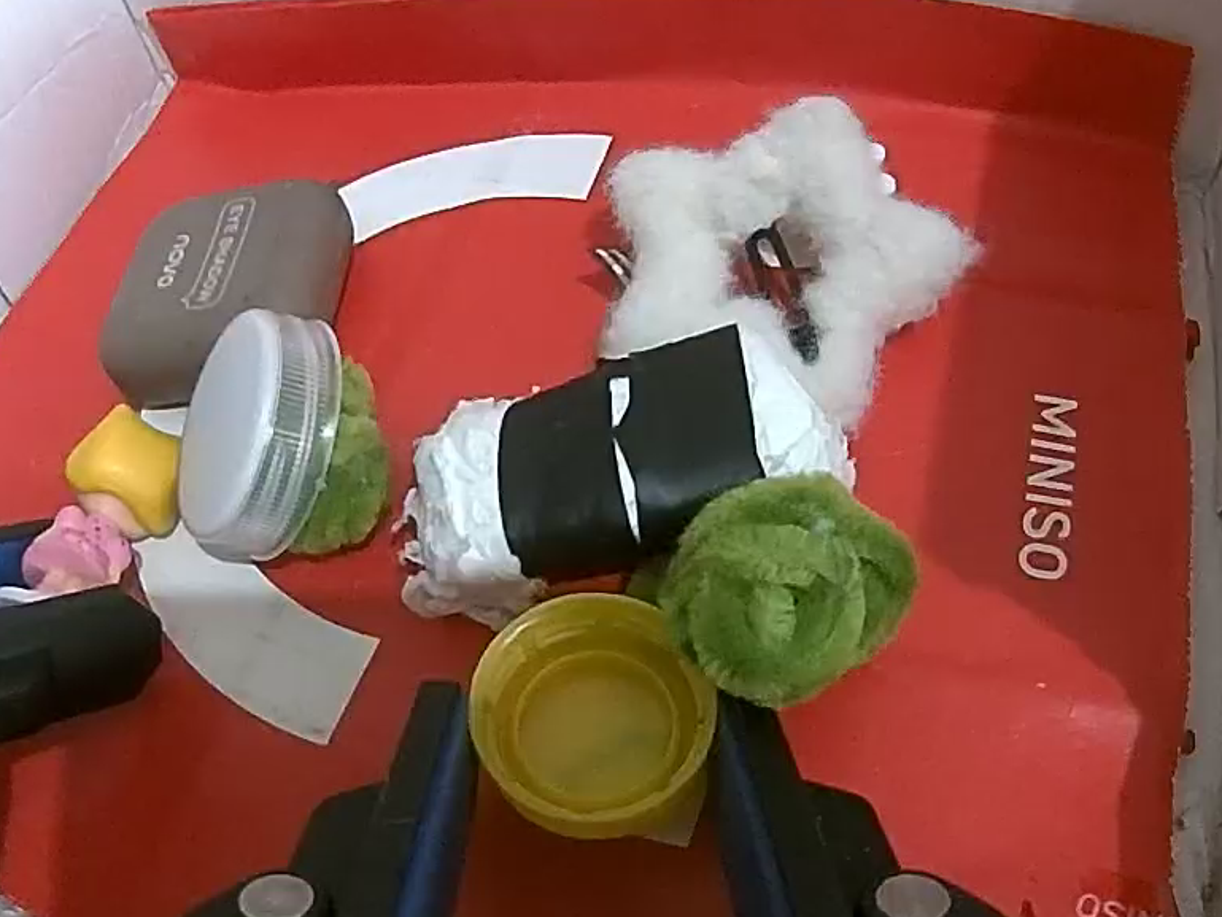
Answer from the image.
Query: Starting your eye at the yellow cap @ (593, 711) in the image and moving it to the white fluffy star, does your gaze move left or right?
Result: right
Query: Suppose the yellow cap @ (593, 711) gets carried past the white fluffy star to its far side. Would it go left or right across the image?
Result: right
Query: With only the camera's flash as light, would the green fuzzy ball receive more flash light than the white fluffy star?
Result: yes
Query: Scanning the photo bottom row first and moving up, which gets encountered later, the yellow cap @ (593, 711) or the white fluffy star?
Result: the white fluffy star
